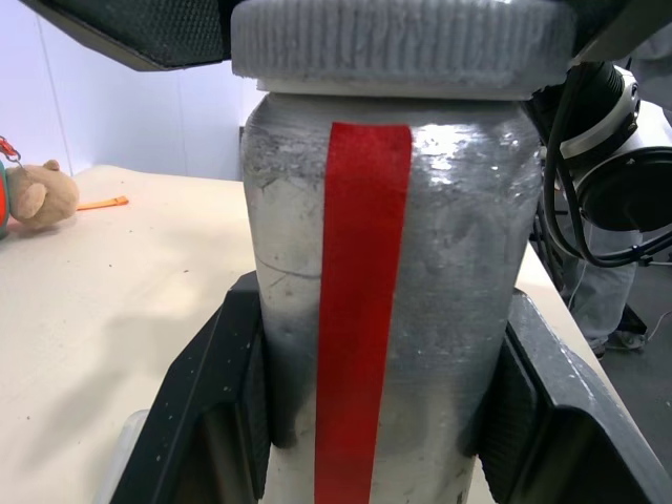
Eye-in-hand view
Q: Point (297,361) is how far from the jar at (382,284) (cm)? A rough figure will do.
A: 2 cm
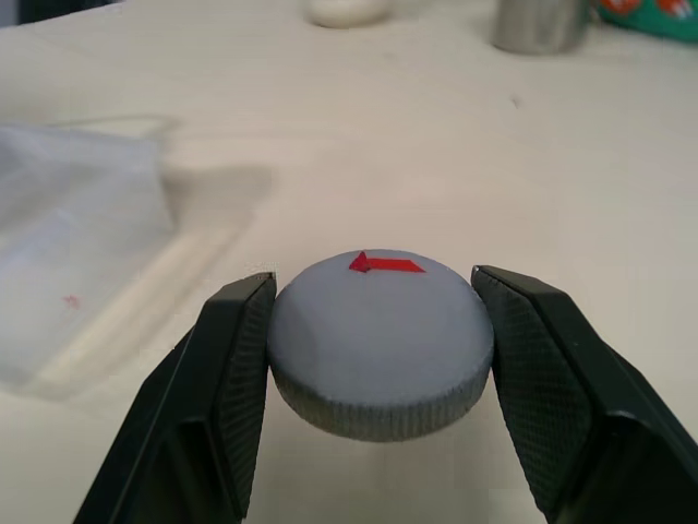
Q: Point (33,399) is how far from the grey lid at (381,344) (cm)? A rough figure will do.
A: 14 cm
